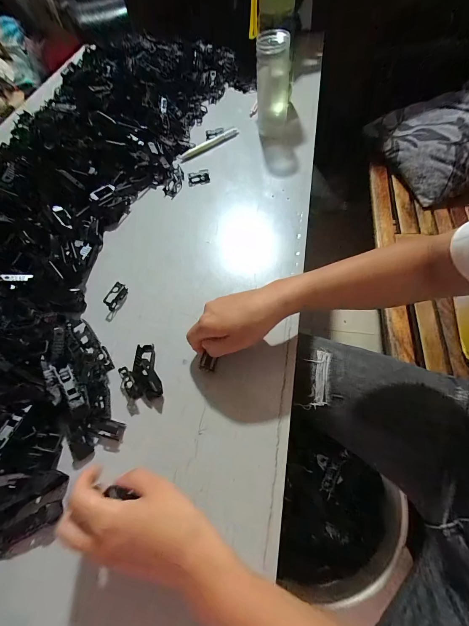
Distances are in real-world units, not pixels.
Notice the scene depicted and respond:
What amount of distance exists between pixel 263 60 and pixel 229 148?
152mm

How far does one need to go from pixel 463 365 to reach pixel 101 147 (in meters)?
0.82

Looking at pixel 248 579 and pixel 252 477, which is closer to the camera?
pixel 248 579

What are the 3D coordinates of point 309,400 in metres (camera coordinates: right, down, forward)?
(0.116, 0.136, 0.452)

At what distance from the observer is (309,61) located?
0.77 meters

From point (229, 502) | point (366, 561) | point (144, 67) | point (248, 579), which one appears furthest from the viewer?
point (144, 67)

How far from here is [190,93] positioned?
71.4 cm

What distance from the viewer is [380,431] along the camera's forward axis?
41.5cm

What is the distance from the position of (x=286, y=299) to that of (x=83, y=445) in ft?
0.89

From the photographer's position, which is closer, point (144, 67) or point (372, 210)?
point (144, 67)

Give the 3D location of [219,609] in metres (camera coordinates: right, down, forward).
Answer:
(-0.010, 0.205, 0.202)

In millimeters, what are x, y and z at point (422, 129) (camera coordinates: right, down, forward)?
(512, -498, 794)

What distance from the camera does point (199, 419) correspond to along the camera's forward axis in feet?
1.08

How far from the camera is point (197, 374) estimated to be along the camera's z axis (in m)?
0.35

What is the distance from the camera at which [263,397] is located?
34.1 centimetres

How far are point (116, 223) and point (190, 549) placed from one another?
472 mm

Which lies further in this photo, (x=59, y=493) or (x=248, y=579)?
(x=59, y=493)

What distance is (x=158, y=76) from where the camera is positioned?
66.4cm

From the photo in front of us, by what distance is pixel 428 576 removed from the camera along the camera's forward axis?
36.5 cm

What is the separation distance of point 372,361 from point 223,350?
27.2cm

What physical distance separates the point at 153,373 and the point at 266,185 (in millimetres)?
391

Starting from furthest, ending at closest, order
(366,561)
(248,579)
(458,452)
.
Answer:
(366,561) > (458,452) > (248,579)

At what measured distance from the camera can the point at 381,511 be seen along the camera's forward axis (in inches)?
18.73
